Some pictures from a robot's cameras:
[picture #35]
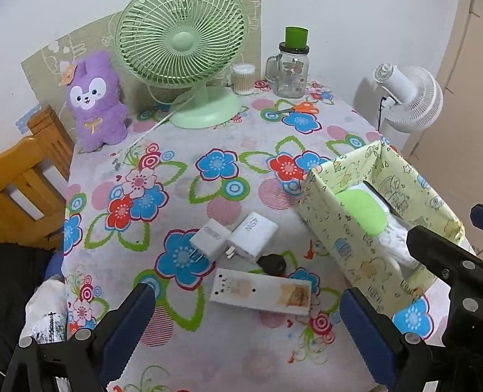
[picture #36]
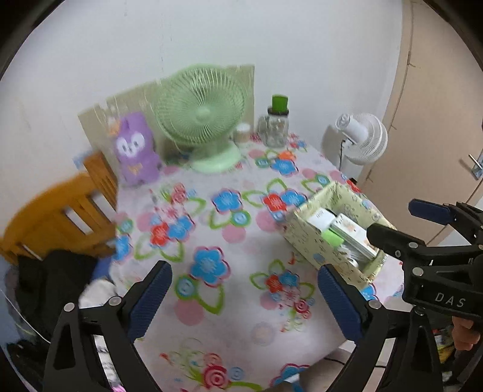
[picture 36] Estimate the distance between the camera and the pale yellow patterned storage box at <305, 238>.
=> 33.5 centimeters
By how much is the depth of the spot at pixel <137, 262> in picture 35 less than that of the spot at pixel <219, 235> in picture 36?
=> 10.9 centimeters
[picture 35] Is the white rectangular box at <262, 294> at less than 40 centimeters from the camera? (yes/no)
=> Yes
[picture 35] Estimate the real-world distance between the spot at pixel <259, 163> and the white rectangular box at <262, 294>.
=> 23.5 centimeters
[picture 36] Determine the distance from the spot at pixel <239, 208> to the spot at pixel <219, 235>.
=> 9.0 centimeters
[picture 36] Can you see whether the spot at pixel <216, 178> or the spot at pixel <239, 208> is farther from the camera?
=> The spot at pixel <216, 178>
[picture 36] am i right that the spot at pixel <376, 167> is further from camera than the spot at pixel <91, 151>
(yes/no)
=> Yes
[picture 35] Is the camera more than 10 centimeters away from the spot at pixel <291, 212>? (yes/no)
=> Yes
